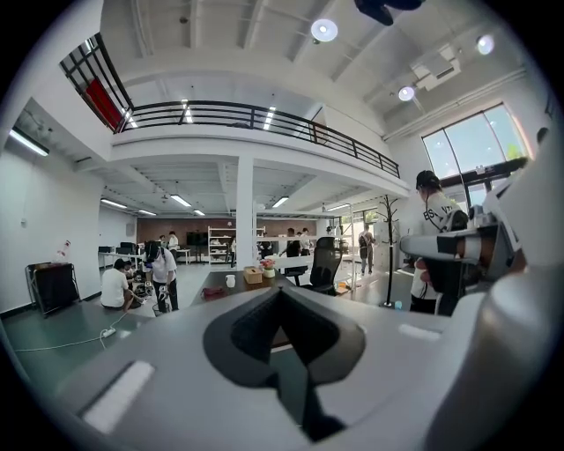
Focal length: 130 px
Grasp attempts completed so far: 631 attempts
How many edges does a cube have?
A cube has twelve edges.
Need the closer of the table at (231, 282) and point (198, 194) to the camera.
the table at (231, 282)
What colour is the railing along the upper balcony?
The balcony railing is black.
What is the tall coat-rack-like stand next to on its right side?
It is next to a person wearing a dark cap.
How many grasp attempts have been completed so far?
So far, 631 grasp attempts have been completed.
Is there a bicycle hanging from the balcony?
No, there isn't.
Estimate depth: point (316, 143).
2.36 meters
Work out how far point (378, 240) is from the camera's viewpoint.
4.36 meters
